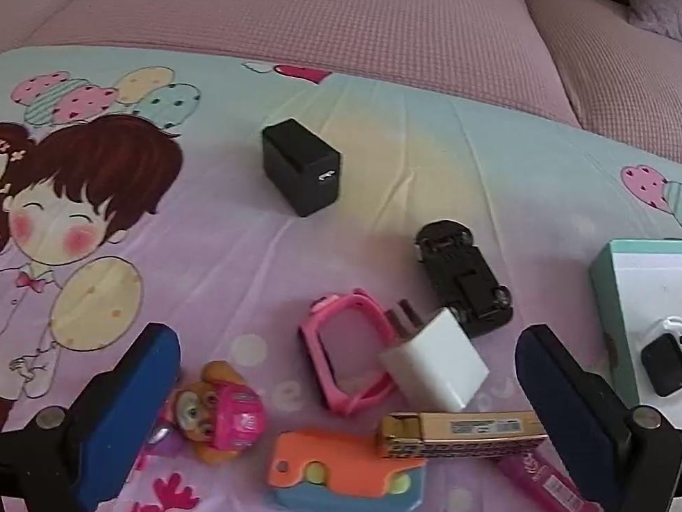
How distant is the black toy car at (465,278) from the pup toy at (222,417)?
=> ~0.143m
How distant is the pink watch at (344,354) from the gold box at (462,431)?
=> ~0.077m
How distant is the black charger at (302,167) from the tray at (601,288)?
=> ~0.203m
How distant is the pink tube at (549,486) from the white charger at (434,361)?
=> ~0.094m
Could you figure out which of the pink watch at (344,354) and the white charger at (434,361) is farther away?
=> the pink watch
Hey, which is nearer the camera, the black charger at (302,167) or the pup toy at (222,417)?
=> the pup toy
